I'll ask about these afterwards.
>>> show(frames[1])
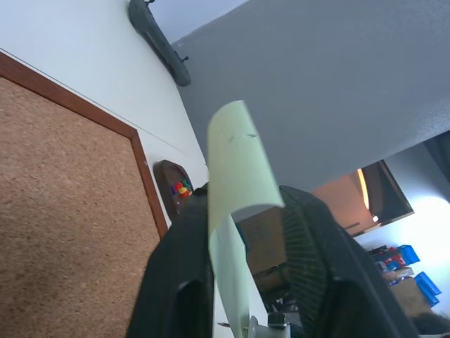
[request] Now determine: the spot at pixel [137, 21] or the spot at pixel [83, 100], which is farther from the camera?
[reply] The spot at pixel [137, 21]
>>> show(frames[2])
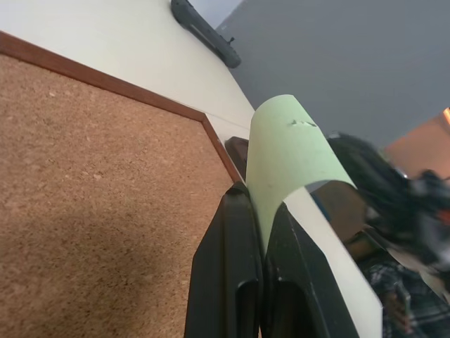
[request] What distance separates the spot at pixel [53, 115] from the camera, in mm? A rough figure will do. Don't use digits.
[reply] One hundred fifty-four millimetres
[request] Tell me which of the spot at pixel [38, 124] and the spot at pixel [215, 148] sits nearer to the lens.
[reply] The spot at pixel [38, 124]
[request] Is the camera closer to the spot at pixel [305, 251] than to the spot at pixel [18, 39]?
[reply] Yes
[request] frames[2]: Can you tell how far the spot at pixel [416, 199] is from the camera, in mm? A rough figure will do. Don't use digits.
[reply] One hundred eighty-four millimetres
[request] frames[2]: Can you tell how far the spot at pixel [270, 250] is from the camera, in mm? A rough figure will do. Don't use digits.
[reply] Sixty-five millimetres
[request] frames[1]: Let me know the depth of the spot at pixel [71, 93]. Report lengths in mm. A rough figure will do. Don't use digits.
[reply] Two hundred fourteen millimetres
